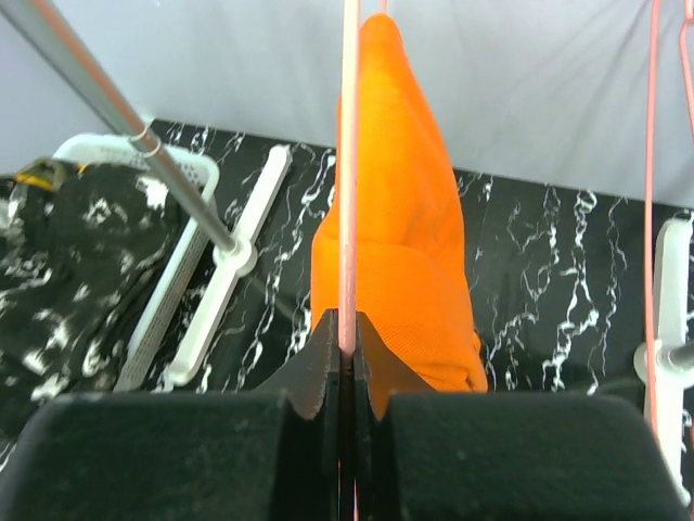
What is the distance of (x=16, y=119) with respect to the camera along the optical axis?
618 mm

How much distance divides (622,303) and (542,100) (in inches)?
10.59

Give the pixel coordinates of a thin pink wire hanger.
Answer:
(348, 130)

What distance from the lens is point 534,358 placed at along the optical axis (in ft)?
1.69

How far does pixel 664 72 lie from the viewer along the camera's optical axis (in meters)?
0.41

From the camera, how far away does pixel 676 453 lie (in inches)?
17.47

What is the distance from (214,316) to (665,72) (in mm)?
573

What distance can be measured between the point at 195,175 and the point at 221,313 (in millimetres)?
195

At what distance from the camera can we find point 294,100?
60.1 cm

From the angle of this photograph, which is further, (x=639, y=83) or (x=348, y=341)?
(x=639, y=83)

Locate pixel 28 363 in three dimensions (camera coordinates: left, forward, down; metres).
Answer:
(0.347, 0.452, 0.105)

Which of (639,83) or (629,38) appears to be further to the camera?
(639,83)

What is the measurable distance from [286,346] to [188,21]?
0.43 meters

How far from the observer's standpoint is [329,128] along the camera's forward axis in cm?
64.0

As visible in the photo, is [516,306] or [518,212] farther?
[518,212]

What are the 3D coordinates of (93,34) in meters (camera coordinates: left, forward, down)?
(0.364, 0.594, -0.327)

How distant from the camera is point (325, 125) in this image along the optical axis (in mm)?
634

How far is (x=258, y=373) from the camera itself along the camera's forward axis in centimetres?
55.1
